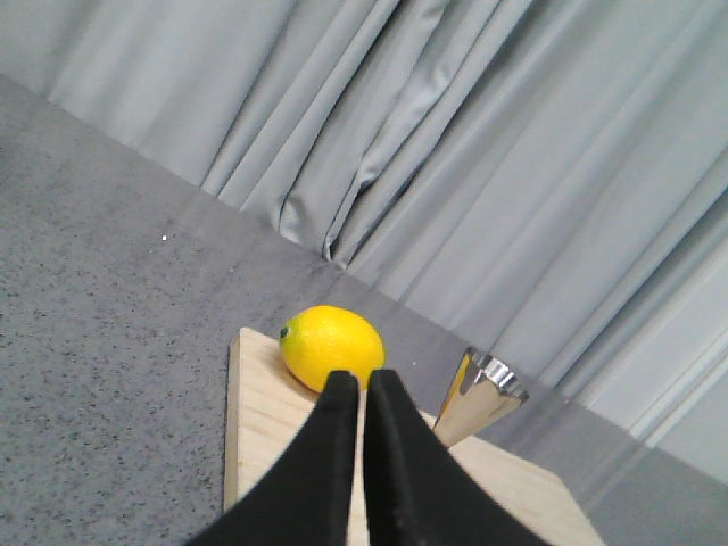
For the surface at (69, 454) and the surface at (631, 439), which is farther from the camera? surface at (631, 439)
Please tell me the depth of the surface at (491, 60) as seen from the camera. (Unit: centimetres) 73.8
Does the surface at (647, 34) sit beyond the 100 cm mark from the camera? no
